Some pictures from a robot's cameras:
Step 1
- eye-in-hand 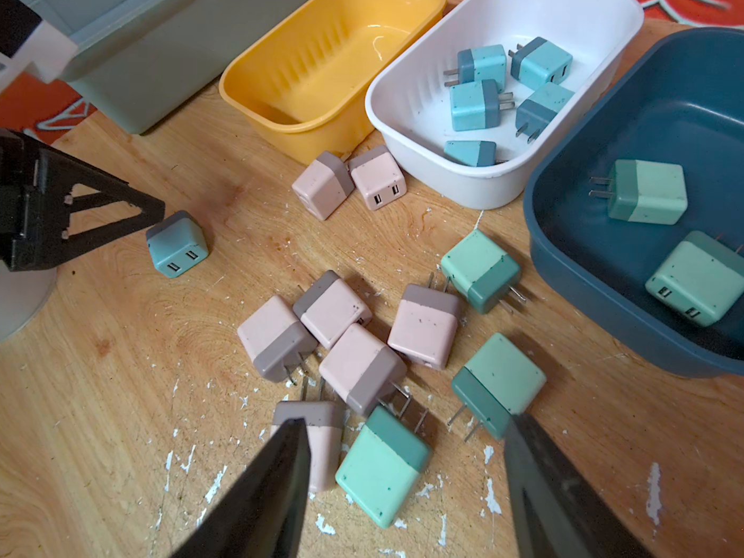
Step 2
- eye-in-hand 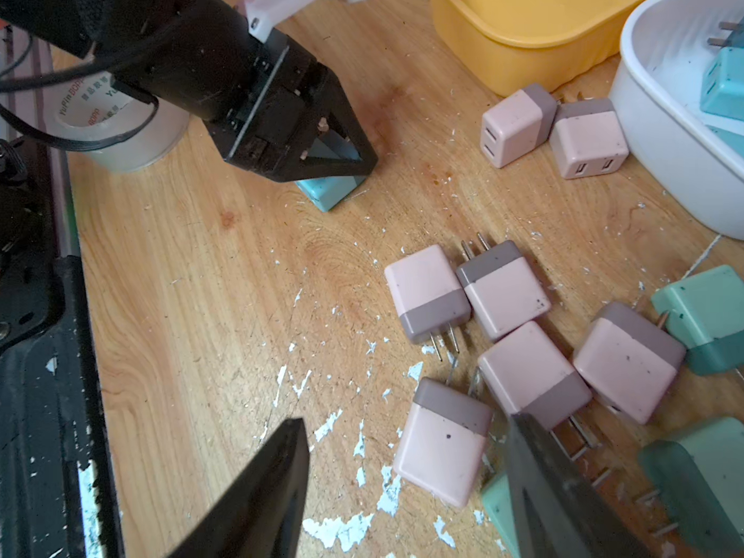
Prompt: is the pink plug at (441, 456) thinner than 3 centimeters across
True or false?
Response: false

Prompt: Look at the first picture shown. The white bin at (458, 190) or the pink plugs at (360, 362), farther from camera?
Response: the white bin

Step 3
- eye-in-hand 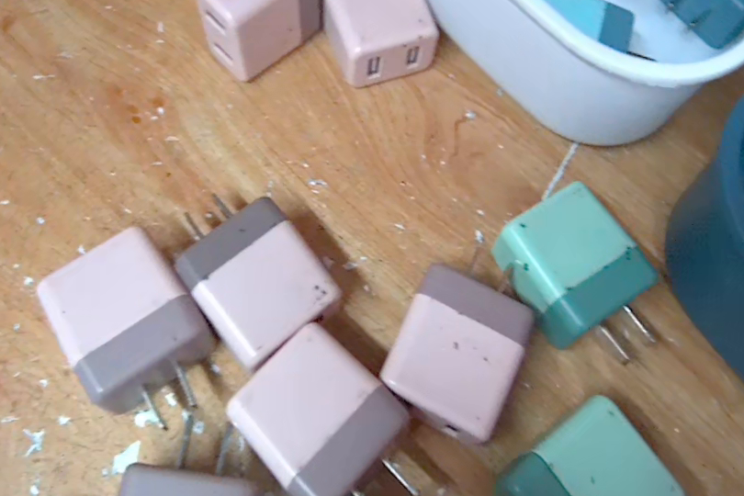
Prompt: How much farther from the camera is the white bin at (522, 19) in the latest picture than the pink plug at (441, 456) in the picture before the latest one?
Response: 4.9 centimeters

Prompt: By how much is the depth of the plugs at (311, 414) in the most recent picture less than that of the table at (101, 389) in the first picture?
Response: 10.0 centimeters

